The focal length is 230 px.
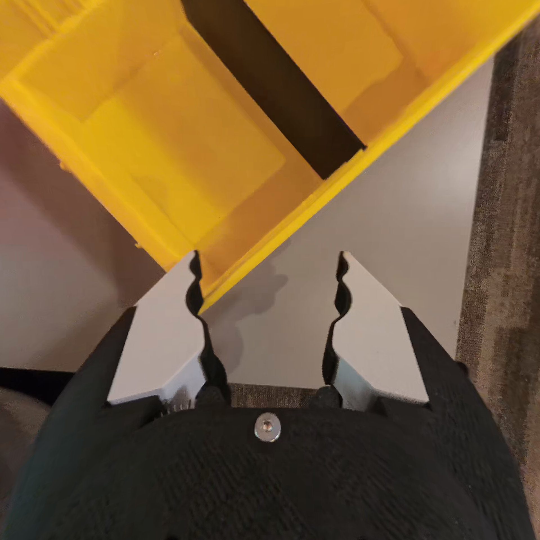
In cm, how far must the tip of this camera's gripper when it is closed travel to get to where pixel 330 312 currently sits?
10.4

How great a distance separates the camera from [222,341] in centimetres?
21.9

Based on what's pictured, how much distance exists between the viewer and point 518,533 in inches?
1.56

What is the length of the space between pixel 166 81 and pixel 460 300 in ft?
1.109

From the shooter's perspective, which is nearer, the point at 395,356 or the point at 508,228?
the point at 395,356

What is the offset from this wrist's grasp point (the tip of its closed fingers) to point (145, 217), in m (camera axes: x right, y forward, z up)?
(-0.090, 0.011, 0.024)

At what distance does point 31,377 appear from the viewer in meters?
0.264

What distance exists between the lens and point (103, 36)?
0.161 meters

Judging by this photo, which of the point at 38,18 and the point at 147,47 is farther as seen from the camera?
the point at 147,47

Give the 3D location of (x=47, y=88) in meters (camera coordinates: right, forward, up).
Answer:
(-0.158, 0.161, 0.129)

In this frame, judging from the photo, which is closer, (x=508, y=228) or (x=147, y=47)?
(x=147, y=47)

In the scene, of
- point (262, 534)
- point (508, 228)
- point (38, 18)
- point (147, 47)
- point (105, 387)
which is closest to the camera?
point (262, 534)

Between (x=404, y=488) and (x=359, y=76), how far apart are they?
0.883 ft

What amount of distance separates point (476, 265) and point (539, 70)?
762 mm

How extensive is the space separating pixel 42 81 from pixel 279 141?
0.174 meters

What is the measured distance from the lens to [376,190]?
214mm

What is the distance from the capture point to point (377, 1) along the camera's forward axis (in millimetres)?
185

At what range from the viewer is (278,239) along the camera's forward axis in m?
0.132

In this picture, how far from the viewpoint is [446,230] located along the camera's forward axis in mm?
217

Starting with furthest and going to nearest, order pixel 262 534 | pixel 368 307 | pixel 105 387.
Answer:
1. pixel 368 307
2. pixel 105 387
3. pixel 262 534

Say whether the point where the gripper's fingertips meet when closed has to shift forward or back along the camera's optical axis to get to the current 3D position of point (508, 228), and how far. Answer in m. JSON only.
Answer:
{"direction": "forward", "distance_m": 0.728}

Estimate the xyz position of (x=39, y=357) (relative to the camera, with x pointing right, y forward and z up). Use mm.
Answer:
(-219, 216, -83)

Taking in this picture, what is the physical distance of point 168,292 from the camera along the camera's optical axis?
0.318 feet

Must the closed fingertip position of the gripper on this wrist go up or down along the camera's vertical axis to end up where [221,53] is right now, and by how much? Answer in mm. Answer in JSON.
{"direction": "up", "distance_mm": 165}

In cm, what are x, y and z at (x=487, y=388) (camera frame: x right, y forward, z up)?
(87.6, 91.3, -47.6)

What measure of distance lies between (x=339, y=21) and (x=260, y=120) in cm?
10.5

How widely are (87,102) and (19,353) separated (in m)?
0.237
